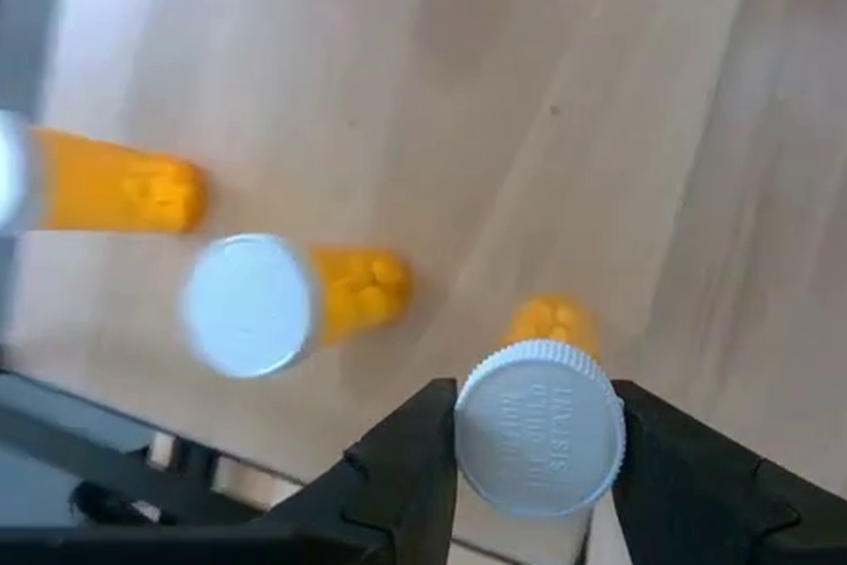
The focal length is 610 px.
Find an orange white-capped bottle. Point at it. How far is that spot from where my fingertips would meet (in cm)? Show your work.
Where the fingertips would meet: at (543, 411), depth ≈ 11.0 cm
Orange white-capped bottle: at (537, 412), depth ≈ 9.2 cm
Forward = object depth - fingertip depth = 9.2 - 11.0 = -1.8 cm
Right of the fingertips ≈ -0.2 cm
Down from the fingertips ≈ -0.3 cm
Straight-line distance = sqrt(forward^2 + right^2 + down^2) = sqrt((-1.8)^2 + (-0.2)^2 + (-0.3)^2) = 1.8 cm
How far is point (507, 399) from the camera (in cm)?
9.3
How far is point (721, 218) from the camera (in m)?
0.29
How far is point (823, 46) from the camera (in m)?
0.27
